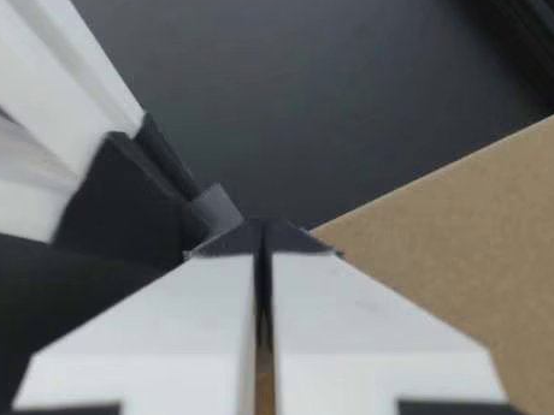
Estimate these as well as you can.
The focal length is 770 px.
From point x=24, y=213, how far is point x=84, y=196? (Unit: centimeters) Digits only.
Answer:
1.1
Okay, point x=40, y=248 versus point x=520, y=155: which one's closer to the camera?
Answer:
point x=520, y=155
How far off is point x=520, y=155 from point x=469, y=102? (Unit: centimeters) Digits only.
Answer:
16.2
Now find how far point x=40, y=248 is from point x=276, y=79. (Unit: centimeters) Digits only.
Answer:
11.8
